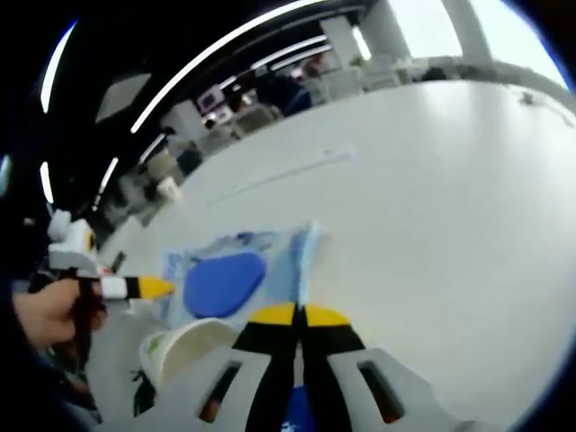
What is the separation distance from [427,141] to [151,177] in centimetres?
526.9

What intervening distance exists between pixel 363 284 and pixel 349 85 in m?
2.045

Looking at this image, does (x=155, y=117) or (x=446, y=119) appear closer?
(x=446, y=119)

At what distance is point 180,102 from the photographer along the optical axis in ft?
12.505

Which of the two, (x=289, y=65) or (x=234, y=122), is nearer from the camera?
(x=234, y=122)

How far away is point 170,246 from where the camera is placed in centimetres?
32.5

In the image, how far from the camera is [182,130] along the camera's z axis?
4188mm

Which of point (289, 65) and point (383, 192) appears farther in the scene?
point (289, 65)

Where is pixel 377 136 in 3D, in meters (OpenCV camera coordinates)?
(0.138, -0.143, 0.286)

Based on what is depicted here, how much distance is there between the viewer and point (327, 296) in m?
0.130

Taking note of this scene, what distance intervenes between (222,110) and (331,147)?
3306mm

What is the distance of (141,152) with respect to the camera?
12.089 feet

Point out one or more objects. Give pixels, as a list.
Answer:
- cup [184, 353]

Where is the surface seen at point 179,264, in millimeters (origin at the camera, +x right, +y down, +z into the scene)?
(-158, 60, 217)

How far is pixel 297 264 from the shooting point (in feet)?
0.493

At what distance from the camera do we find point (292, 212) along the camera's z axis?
0.741ft

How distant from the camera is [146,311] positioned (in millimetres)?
200

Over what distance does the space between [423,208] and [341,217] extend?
0.265ft
